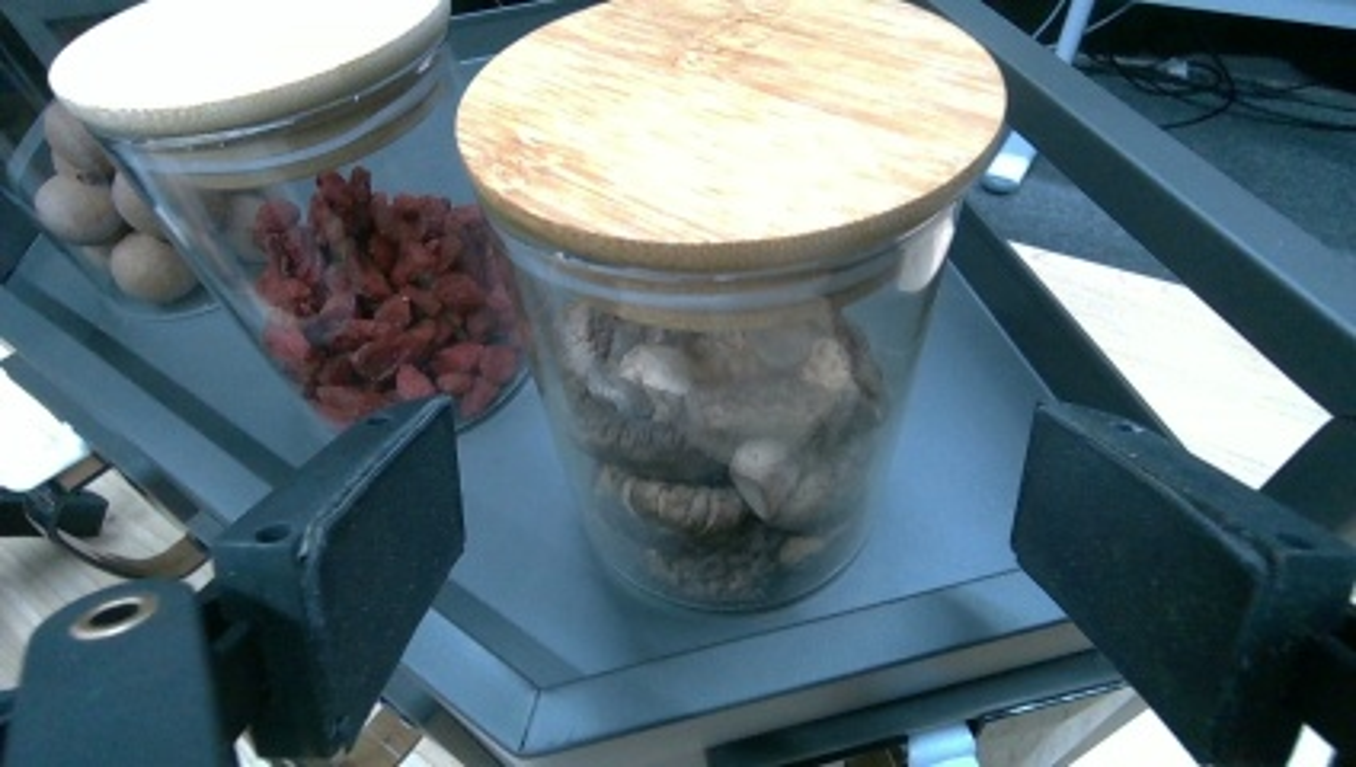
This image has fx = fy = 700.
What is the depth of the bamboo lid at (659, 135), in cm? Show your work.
True size ~ 6.2 cm
Edges: (458, 135), (996, 135)
Apparent size = 996 - 458 = 538 px
Depth = focal length * true size / apparent size = 700 * 6.2 / 538 = 8.1 cm
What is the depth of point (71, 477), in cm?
19.5
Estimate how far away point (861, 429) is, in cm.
10.4
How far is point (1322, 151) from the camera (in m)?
1.43
